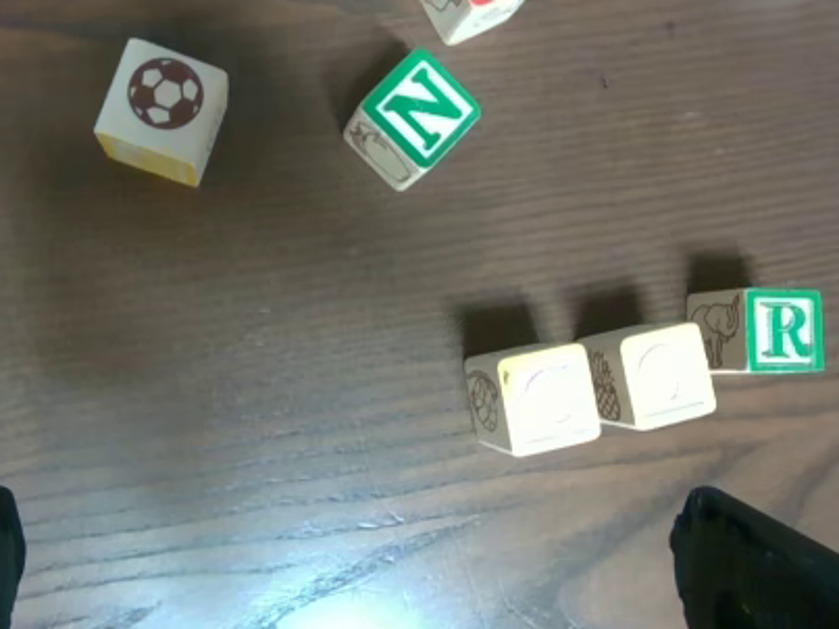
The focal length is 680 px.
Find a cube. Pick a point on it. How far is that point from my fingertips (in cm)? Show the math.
Where the fingertips would meet: at (335, 528), depth ≈ 9.5 cm
Cube: at (417, 111), depth ≈ 20.7 cm
Forward = object depth − fingertip depth = 20.7 − 9.5 = 11.2 cm
Right of the fingertips ≈ 2.4 cm
Down from the fingertips ≈ -8.8 cm
Distance = √(forward² + right² + down²) = √(11.2² + 2.4² + (-8.8)²) = 14.4 cm
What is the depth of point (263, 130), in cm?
22.9
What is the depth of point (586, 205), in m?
0.247
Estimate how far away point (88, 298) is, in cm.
21.5
